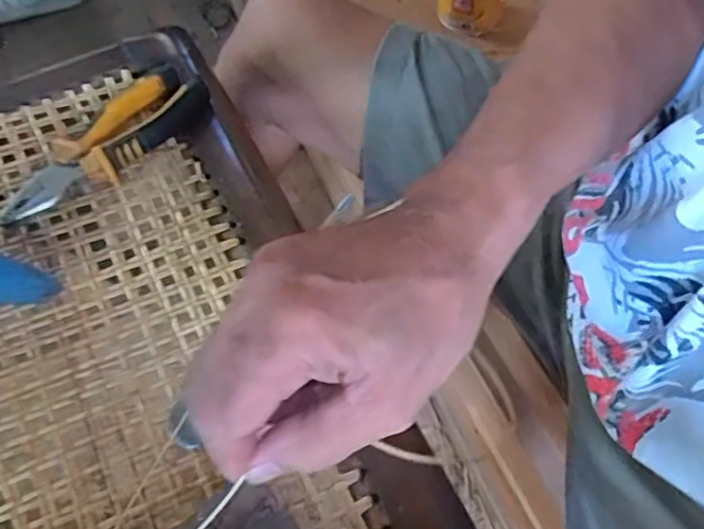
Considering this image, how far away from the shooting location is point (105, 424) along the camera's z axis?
1.222 feet

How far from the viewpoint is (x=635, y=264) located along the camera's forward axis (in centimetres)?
31.1

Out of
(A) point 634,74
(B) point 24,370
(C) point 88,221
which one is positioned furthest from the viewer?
(C) point 88,221

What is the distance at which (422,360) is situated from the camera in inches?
9.48

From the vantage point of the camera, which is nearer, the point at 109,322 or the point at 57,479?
the point at 57,479

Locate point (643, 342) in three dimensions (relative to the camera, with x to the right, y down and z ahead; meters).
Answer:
(0.162, 0.043, 0.348)

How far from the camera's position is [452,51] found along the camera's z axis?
52.9 centimetres

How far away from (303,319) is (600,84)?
17.6 centimetres

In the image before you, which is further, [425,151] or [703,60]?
[425,151]

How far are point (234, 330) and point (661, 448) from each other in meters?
0.257

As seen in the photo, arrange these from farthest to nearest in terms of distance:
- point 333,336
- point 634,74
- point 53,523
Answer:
point 53,523
point 634,74
point 333,336

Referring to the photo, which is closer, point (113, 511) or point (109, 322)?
point (113, 511)

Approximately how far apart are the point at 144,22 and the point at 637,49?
1.116 m

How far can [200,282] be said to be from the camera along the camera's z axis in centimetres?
41.7

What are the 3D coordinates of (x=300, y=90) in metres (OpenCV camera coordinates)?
(-0.043, -0.150, 0.561)

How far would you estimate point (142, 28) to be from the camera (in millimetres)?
1220

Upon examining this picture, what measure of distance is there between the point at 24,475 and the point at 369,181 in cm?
32.4

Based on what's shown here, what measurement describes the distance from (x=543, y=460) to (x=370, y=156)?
338 mm

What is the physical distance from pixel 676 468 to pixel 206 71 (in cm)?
43.6

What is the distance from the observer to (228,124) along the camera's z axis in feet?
1.644

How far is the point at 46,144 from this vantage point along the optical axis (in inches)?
18.84

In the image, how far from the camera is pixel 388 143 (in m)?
0.541

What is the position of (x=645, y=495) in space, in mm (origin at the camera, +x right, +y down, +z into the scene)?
(171, 134, 367)
